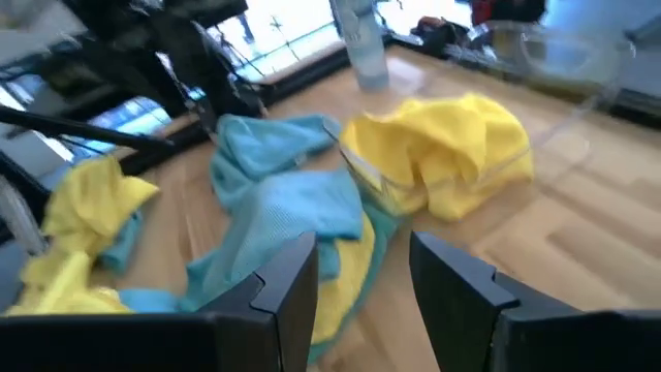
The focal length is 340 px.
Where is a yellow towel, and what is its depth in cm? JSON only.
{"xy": [439, 144], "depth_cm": 33.7}
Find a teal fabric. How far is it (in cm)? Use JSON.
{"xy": [384, 222], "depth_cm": 31.6}
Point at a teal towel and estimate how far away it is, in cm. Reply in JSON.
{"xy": [116, 256], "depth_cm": 42.6}
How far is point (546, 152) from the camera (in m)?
0.37
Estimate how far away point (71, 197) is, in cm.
44.2
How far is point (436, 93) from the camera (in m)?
0.53
